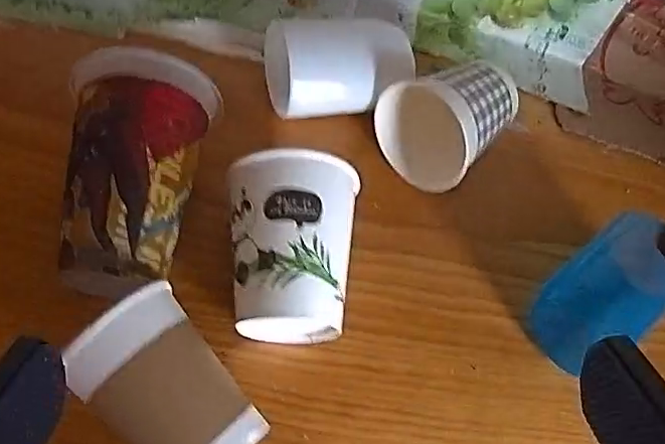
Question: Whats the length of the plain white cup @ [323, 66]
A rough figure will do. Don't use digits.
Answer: Ten centimetres.

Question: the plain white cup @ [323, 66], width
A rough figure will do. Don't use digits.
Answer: Six centimetres.

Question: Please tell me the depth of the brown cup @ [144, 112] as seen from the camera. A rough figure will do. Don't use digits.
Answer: Thirty centimetres.

